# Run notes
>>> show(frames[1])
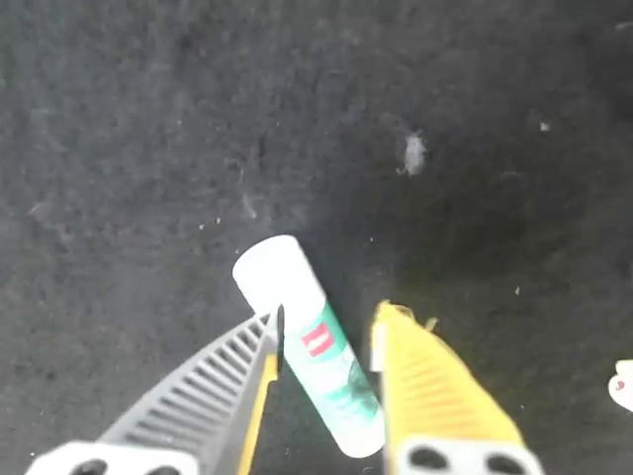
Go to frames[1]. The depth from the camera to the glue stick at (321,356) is 155 mm.
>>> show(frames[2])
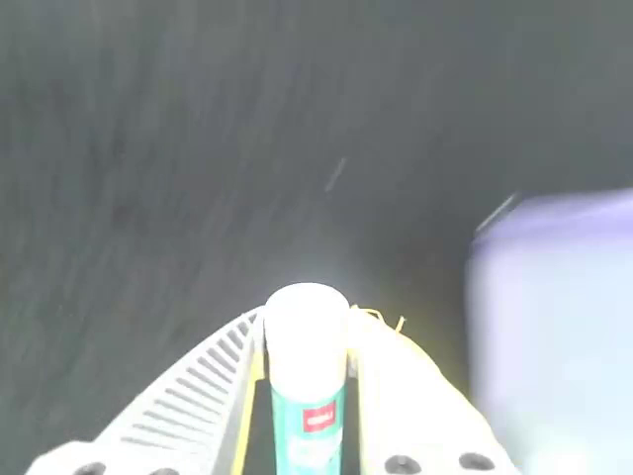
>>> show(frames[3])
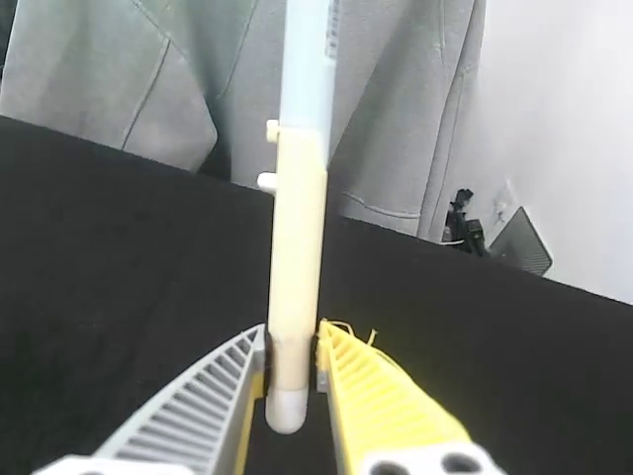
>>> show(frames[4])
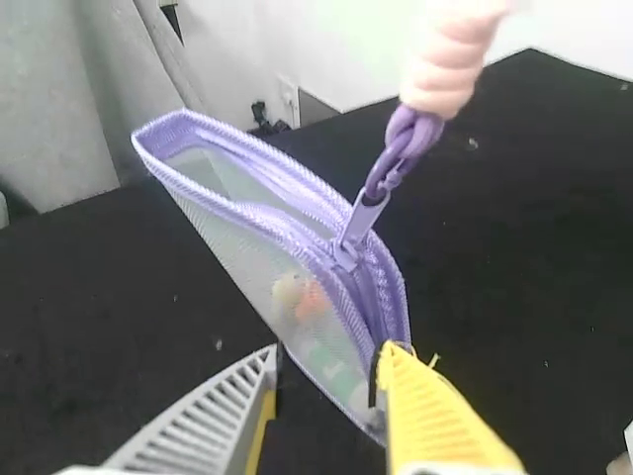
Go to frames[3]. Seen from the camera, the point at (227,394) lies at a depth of 96 mm.
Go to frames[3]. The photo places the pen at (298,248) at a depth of 120 mm.
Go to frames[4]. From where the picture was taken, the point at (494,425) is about 277 mm away.
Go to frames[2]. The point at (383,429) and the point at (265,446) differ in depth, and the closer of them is the point at (383,429).
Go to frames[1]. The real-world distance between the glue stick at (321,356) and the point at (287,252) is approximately 40 mm.
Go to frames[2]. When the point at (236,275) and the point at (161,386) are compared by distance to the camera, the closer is the point at (161,386).
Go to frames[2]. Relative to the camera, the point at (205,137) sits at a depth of 246 mm.
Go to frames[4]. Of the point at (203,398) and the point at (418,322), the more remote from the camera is the point at (418,322).
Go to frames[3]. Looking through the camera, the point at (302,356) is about 127 mm away.
